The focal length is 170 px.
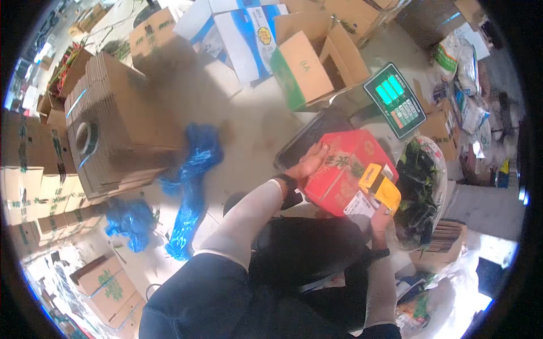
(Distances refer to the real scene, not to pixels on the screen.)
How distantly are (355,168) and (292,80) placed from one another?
38.5cm

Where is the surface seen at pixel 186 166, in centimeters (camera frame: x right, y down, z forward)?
(-32.2, 2.7, 65.7)

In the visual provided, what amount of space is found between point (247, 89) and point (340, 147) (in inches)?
19.61

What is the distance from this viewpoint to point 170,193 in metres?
0.680

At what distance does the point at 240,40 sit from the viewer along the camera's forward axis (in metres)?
0.605

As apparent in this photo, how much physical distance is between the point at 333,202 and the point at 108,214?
1.051 m

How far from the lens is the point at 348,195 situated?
414 millimetres

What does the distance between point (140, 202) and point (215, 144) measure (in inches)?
18.60

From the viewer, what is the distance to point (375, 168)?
0.353m

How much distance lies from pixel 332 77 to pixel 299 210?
2.074 feet

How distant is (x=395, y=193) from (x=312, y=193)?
0.232 metres

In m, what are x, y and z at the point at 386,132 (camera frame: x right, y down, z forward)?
(0.664, -0.148, 0.781)

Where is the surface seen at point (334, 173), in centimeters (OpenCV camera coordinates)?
(17.7, 3.5, 42.2)

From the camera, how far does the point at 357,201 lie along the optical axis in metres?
0.424

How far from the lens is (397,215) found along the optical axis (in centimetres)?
55.3

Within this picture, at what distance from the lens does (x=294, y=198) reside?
18.35 inches

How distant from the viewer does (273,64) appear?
0.657 m

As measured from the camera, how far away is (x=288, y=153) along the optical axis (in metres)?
0.625
